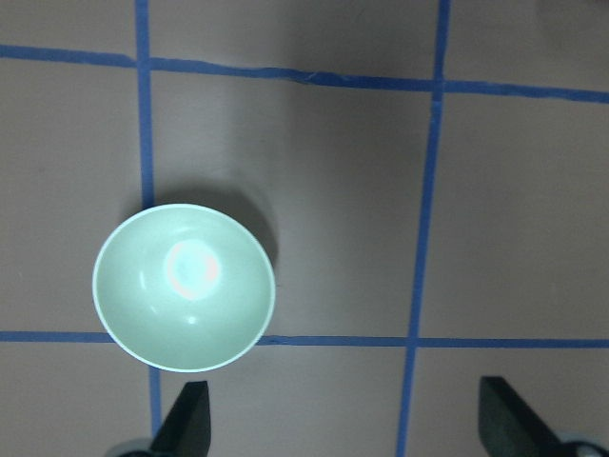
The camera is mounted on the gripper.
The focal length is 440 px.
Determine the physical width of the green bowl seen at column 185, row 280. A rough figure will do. Around 14 cm across.
